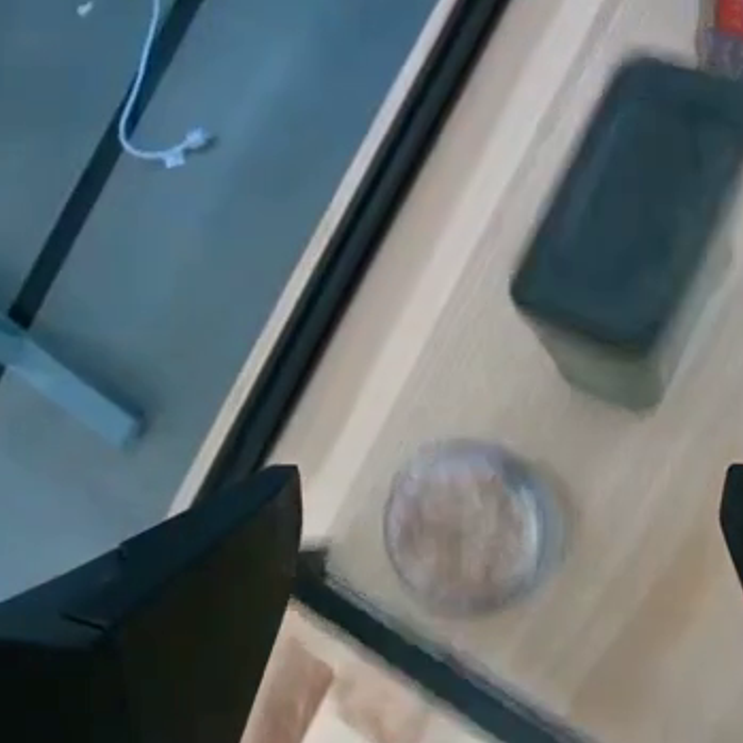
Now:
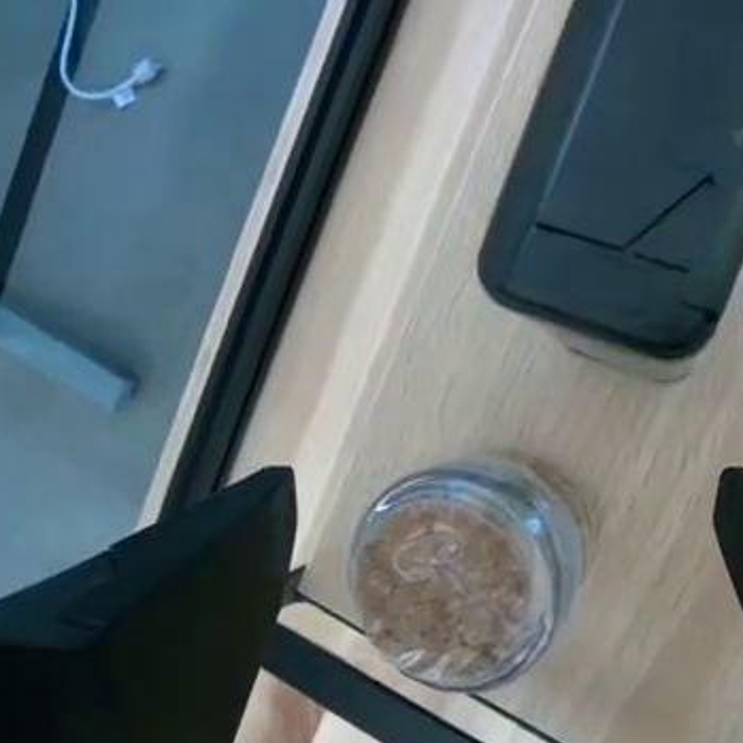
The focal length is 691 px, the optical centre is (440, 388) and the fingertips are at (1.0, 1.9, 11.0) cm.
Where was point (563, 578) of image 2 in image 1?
[546, 551]
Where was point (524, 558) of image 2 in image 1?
[522, 524]
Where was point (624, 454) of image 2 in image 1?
[600, 468]
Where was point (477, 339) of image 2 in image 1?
[492, 363]
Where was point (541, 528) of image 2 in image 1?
[536, 507]
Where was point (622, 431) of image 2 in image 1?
[600, 449]
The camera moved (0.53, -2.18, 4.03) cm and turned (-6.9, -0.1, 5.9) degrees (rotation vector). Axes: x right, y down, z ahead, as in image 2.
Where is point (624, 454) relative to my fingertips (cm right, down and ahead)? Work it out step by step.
Match in image 1: (600, 468)
Lens distortion: small
Corrected for the turn = (600, 468) rotated by (6.9, 0.1, -5.9) degrees = (604, 368)
Disparity in y = 368 - 454 = -86 px
Pixels from centre = 368 - 388 = -20 px
Depth = (focal length * move down - pixels from centre * move ahead) / disparity = (691 * (-2.18) - (-20) * 4.03) / (-86) = (-1506.38 - (-80.6)) / (-86) = -1425.78 / (-86) = 16.6 cm
Right of the camera = (x - centre x) * depth / focal length = (624 - 440) * 16.6 / 691 = 4.4 cm
Down from the camera = (y - centre y) * depth / focal length = (454 - 388) * 16.6 / 691 = 1.6 cm
Offset = (right, down, depth) - fingertips = (4.4, 1.6, 16.6) - (1.0, 1.9, 11.0) = (3.4, -0.3, 5.6) cm
Would closing now pinch that exact spot? no
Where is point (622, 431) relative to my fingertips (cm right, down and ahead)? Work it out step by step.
Match in image 1: (600, 449)
Lens distortion: small
Corrected for the turn = (600, 449) rotated by (6.9, 0.1, -5.9) degrees = (602, 349)
Disparity in y = 349 - 431 = -82 px
Pixels from centre = 349 - 388 = -39 px
Depth = (focal length * move down - pixels from centre * move ahead) / disparity = (691 * (-2.18) - (-39) * 4.03) / (-82) = (-1506.38 - (-157.17)) / (-82) = -1349.21 / (-82) = 16.5 cm
Right of the camera = (x - centre x) * depth / focal length = (622 - 440) * 16.5 / 691 = 4.3 cm
Down from the camera = (y - centre y) * depth / focal length = (431 - 388) * 16.5 / 691 = 1.0 cm
Offset = (right, down, depth) - fingertips = (4.3, 1.0, 16.5) - (1.0, 1.9, 11.0) = (3.3, -0.9, 5.5) cm
Would closing now pinch that exact spot? no
